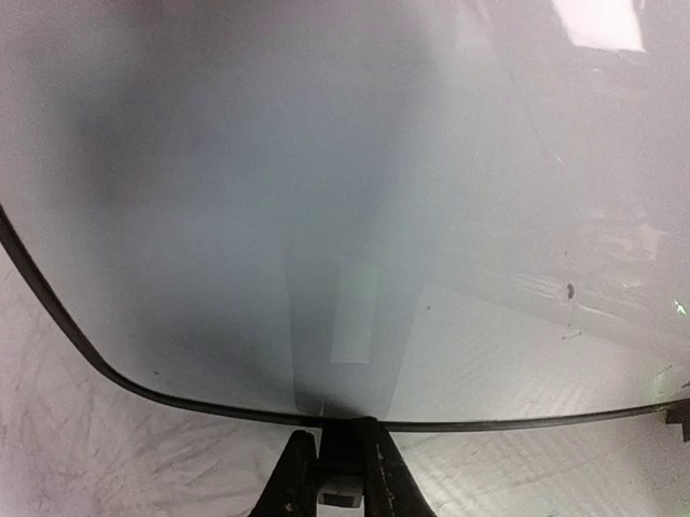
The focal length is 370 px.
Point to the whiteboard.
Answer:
(323, 215)

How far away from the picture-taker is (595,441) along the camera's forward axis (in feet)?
0.388

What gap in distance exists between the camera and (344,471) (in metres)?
0.084

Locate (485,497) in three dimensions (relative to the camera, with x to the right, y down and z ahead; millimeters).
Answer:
(56, 90, 114)

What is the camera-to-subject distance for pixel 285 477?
67mm

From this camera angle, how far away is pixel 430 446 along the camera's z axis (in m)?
0.118

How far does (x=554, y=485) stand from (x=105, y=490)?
181 millimetres

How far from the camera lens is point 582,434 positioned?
119 millimetres

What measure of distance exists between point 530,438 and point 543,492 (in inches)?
1.06

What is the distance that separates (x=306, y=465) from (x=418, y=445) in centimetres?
5.9

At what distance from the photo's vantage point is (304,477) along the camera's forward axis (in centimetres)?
6.9

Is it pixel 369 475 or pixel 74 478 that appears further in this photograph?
pixel 74 478

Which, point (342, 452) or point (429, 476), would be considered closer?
point (342, 452)

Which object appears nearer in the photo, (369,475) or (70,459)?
(369,475)

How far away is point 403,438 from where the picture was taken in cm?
11.8

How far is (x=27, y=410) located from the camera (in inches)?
4.41

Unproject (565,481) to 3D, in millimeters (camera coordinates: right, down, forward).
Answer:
(94, 92, 115)
